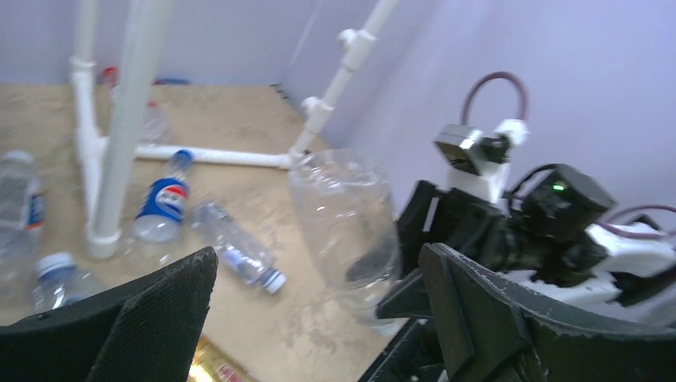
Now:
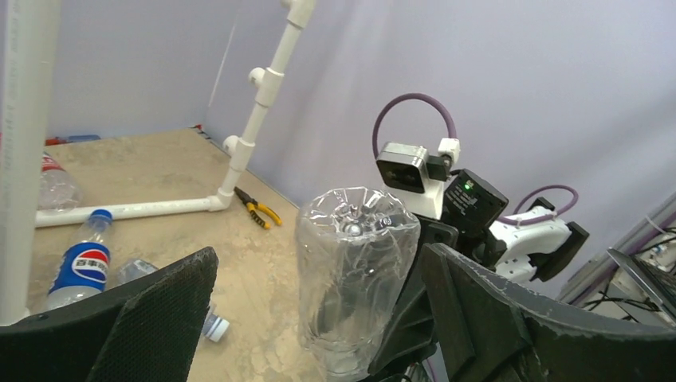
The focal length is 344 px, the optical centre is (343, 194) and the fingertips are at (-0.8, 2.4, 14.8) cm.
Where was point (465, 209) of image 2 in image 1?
[553, 213]
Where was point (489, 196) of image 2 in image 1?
[584, 200]
